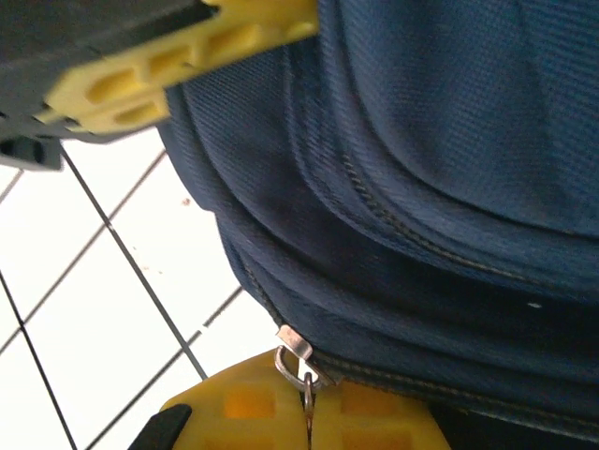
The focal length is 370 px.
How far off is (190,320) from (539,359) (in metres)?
0.17

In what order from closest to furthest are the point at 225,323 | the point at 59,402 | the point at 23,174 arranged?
1. the point at 225,323
2. the point at 59,402
3. the point at 23,174

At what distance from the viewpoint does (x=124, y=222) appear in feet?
0.76

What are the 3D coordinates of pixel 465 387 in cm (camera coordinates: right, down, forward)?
(2.9, 2.7, 6.3)

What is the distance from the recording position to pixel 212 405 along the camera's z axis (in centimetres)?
6.3

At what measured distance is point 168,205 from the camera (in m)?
0.22

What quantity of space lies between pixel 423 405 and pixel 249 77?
0.227 feet

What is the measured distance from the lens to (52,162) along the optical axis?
112mm

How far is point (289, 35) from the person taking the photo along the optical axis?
69 millimetres

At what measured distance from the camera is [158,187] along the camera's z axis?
225 millimetres

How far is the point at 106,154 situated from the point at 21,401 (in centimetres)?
17.4

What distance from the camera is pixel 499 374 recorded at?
0.207ft

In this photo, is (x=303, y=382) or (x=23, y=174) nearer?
(x=303, y=382)

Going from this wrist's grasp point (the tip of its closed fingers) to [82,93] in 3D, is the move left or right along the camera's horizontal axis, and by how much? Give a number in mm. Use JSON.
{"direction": "left", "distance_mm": 39}

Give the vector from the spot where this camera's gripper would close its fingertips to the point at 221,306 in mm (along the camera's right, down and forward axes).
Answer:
(-43, 6, 102)

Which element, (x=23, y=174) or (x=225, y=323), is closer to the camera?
(x=225, y=323)

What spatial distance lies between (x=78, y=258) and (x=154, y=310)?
0.251 ft

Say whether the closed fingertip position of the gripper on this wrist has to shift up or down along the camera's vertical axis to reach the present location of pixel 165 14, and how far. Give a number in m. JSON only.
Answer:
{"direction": "up", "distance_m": 0.064}

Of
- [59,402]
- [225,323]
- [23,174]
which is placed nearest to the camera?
[225,323]

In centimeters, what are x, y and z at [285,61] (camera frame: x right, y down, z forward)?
(-0.3, -3.4, 7.4)

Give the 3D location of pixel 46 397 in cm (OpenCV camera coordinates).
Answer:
(-16.3, 10.8, 23.5)

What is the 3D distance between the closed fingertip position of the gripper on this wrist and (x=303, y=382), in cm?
2.4

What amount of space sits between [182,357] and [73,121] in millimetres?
155

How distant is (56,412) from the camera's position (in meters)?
0.23

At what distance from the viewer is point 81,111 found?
71 millimetres

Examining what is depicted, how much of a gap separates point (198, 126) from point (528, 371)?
7.8 cm
